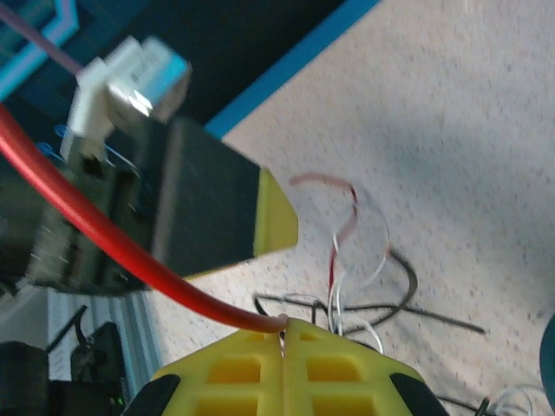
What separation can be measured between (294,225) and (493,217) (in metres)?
0.203

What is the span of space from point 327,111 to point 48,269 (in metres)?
0.357

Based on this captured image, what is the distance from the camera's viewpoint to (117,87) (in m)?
0.161

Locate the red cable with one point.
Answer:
(105, 235)

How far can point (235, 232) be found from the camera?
118mm

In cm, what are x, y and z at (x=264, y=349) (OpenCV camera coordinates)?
(-0.3, 3.0, 7.3)

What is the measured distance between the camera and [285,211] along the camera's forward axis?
13.9 centimetres

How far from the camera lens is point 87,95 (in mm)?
146

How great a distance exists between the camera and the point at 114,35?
0.413 m

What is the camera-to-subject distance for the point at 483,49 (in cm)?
34.5

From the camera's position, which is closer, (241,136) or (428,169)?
(428,169)

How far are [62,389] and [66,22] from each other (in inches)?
15.27

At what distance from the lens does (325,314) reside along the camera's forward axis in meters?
0.294

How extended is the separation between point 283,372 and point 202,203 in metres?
0.066

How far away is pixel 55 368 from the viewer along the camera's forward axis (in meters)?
0.420

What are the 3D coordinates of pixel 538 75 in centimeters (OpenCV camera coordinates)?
(23.5, -12.3, 30.3)

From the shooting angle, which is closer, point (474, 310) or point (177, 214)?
point (177, 214)
